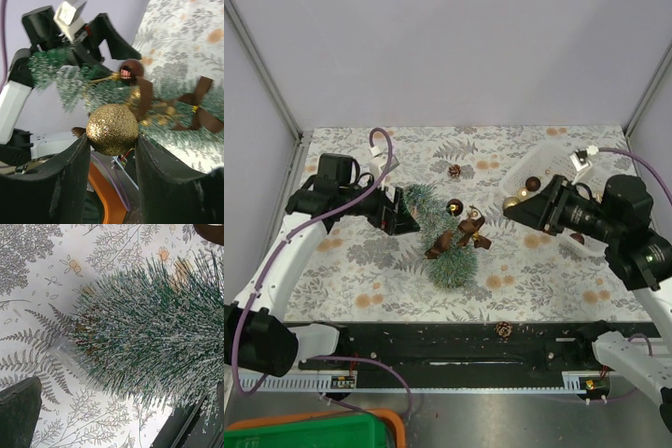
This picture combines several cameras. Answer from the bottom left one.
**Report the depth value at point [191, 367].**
Roughly 19.5 centimeters from the viewpoint.

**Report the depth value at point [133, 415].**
Roughly 39.0 centimeters from the viewpoint.

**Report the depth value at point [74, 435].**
Roughly 35.6 centimeters from the viewpoint.

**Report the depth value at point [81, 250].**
Roughly 38.3 centimeters from the viewpoint.

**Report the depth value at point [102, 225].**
Roughly 39.9 centimeters from the viewpoint.

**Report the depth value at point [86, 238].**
Roughly 38.8 centimeters from the viewpoint.

